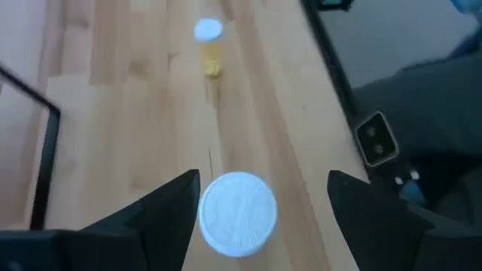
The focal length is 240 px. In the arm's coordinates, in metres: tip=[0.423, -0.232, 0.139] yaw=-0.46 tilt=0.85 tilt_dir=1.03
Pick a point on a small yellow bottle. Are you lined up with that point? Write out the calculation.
Small yellow bottle: pixel (208, 29)
Going straight down, the gripper lands at: (257, 196)
Offset right in the image ≈ -0.039 m
Offset up in the image ≈ 0.159 m
Image right, in the arm's axes = (cos(yaw), sin(yaw)) = (cos(-0.46), sin(-0.46)) = (0.896, -0.444)
Image up, in the arm's axes = (-sin(yaw), cos(yaw)) = (0.444, 0.896)
Move = offset right × image right + offset up × image up = -0.039 × (0.896, -0.444) + 0.159 × (0.444, 0.896) = (0.036, 0.160) m
Goal = tip + move = (0.423, -0.232) + (0.036, 0.160) = (0.459, -0.072) m
Distance to move = √(0.036² + 0.160²) = 0.164 m
Lined up (within 0.02 m)? 0.164 ≥ 0.02, so no
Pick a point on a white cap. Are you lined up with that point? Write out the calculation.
White cap: pixel (238, 211)
Going straight down, the gripper lands at: (257, 196)
Offset right in the image ≈ -0.010 m
Offset up in the image ≈ -0.008 m
Image right, in the arm's axes = (cos(yaw), sin(yaw)) = (cos(-0.46), sin(-0.46)) = (0.896, -0.444)
Image up, in the arm's axes = (-sin(yaw), cos(yaw)) = (0.444, 0.896)
Move = offset right × image right + offset up × image up = -0.010 × (0.896, -0.444) + (-0.008) × (0.444, 0.896) = (-0.013, -0.003) m
Goal = tip + move = (0.423, -0.232) + (-0.013, -0.003) = (0.410, -0.235) m
Distance to move = √((-0.013)² + (-0.003)²) = 0.013 m
Lined up (within 0.02 m)? 0.013 < 0.02, so yes
